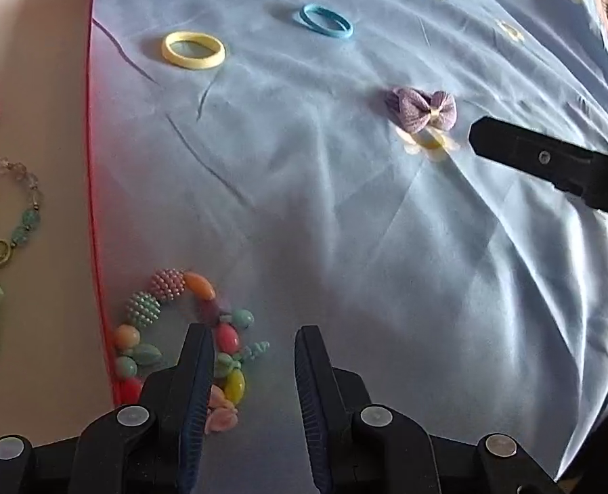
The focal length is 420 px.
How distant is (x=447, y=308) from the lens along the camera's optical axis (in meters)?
0.181

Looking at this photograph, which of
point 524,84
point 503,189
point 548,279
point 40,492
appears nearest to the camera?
point 40,492

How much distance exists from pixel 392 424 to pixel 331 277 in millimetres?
101

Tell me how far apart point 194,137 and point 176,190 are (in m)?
0.033

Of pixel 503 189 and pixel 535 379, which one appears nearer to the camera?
pixel 535 379

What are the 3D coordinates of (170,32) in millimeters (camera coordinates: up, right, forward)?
(138, -83, 234)

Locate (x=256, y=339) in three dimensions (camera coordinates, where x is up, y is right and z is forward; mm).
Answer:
(-35, -17, 154)

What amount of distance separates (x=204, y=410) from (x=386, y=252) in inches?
4.85

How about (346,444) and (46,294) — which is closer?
(346,444)

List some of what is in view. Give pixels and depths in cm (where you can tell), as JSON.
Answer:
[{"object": "red box", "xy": [52, 111], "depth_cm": 16.9}, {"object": "colourful bead bracelet", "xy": [177, 328]}, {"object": "purple bow hair tie", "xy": [422, 108]}, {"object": "blue hair tie", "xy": [325, 20]}, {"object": "yellow hair tie", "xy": [193, 49]}]

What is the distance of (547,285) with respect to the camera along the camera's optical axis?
0.673ft

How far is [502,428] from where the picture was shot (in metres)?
0.158

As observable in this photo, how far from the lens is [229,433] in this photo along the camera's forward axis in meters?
0.133

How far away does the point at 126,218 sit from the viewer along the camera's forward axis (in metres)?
0.161

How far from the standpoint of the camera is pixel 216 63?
22.5 cm

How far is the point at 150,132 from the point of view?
185 mm

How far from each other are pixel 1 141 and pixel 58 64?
0.061 meters

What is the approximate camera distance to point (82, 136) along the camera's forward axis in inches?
6.66
